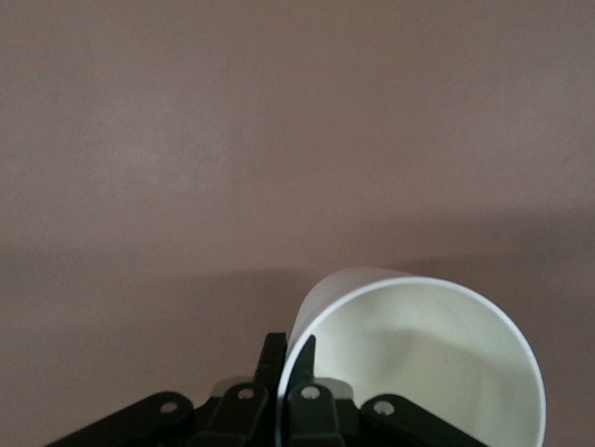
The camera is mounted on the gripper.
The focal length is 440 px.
- the camera and point x=106, y=430 more than 6.9 in apart? Reply YES or NO.
- NO
- Give the pixel coordinates of the cup. Don't guess: give N/A if it isn't shown.
- x=427, y=368
